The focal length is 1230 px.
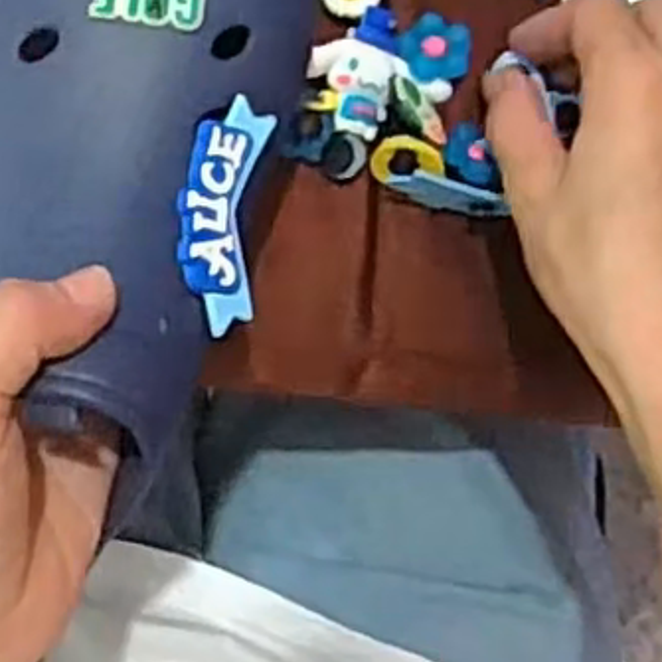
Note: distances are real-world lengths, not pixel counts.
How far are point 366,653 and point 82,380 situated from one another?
243 mm

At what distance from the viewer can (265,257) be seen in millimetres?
413

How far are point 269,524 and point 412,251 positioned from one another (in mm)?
159

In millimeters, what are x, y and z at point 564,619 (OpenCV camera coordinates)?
(93, 116, 520)

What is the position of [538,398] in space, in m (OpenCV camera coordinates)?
(0.071, 0.023, 0.434)

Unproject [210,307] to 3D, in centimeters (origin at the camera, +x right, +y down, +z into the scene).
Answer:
(-3.2, -0.6, 32.9)

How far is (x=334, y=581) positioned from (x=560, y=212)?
8.39 inches

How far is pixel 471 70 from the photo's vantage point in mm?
421

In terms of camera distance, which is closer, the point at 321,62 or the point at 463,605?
the point at 321,62

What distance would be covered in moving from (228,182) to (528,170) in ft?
0.320

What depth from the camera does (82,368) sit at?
306mm

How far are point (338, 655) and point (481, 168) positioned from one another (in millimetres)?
209

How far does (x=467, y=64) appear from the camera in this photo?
0.418 m

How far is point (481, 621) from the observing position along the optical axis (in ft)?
1.696

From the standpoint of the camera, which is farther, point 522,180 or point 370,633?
point 370,633

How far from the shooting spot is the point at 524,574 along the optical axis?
1.692 ft

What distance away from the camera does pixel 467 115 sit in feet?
1.380

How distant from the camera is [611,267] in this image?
0.345 meters

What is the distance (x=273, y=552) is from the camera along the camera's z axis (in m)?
0.522

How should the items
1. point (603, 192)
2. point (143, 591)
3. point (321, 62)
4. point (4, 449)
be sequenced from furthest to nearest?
1. point (143, 591)
2. point (321, 62)
3. point (603, 192)
4. point (4, 449)

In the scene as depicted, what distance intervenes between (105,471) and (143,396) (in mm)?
43

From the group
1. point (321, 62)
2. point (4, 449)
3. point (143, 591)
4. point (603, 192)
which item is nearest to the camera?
point (4, 449)
